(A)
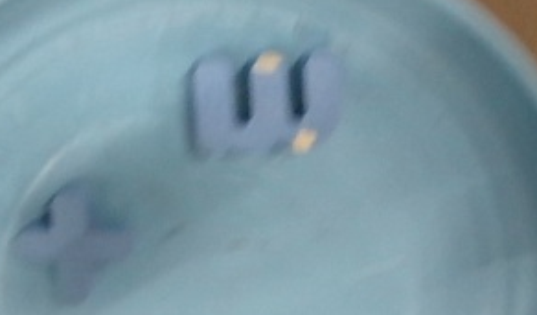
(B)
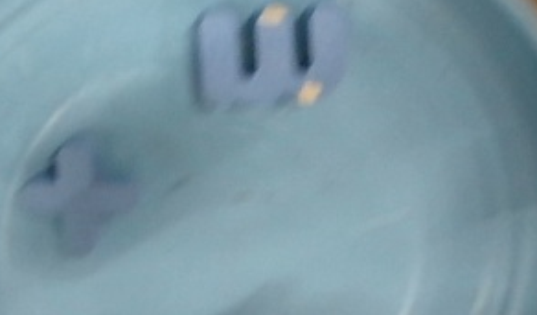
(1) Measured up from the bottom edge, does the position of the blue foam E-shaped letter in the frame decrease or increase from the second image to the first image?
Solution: decrease
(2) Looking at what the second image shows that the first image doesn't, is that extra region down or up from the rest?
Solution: down
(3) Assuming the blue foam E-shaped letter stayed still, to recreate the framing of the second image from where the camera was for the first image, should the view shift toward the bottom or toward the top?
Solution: toward the bottom
